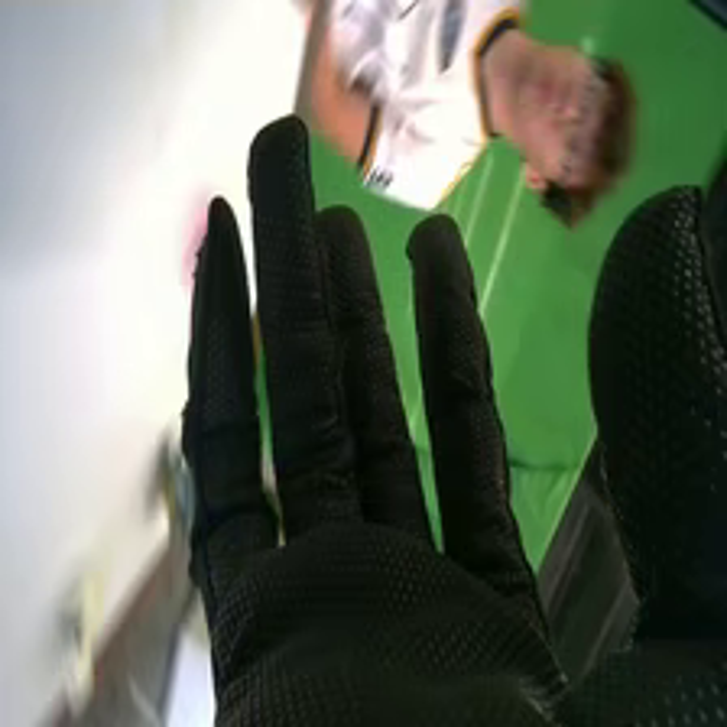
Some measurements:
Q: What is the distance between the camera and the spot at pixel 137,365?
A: 22.2 cm
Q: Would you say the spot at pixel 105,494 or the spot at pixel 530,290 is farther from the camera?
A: the spot at pixel 530,290
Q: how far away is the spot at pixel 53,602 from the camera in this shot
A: 20.4 cm
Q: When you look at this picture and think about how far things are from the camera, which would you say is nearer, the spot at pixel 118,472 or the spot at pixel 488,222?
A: the spot at pixel 118,472
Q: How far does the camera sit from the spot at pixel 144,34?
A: 16.3 cm
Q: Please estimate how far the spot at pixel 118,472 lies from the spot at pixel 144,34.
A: 15.3 cm
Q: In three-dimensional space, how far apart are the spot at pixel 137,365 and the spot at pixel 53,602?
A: 8.5 cm
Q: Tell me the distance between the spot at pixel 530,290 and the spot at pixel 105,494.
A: 124.9 cm
